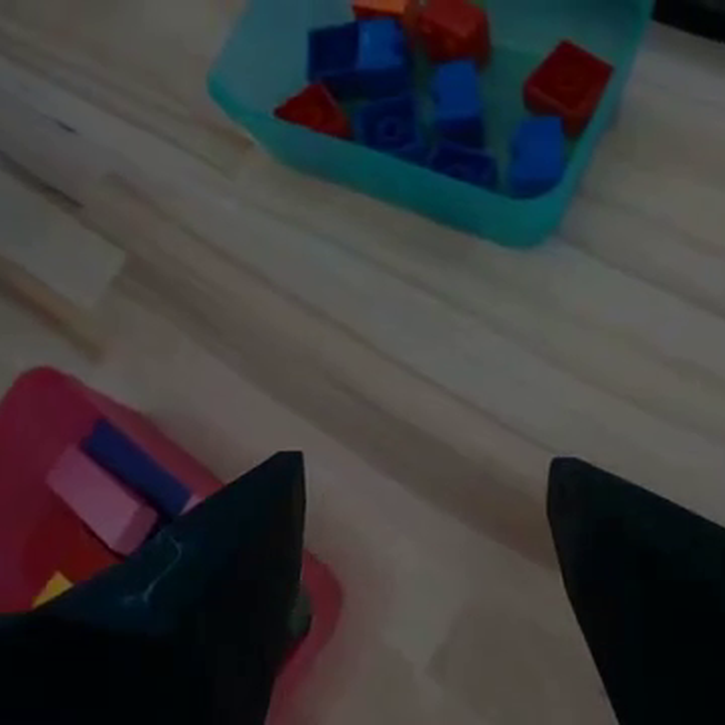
The separation between the fingertips and the blue block at (113, 452) measures 27.1 cm.
For the TCP to aim directly at the pink block at (113, 512), the required in-plane correction is 13.6 cm left and 12.0 cm down.
Counting only the direction the gripper points, the small blue cube at (454, 89) is ahead of the jaw tips by 25.3 cm.
To be in line with the small blue cube at (454, 89), the fingertips should slide 2.9 cm right.
For the fingers to line up with the red block at (564, 83), the hand should shift 8.3 cm right.
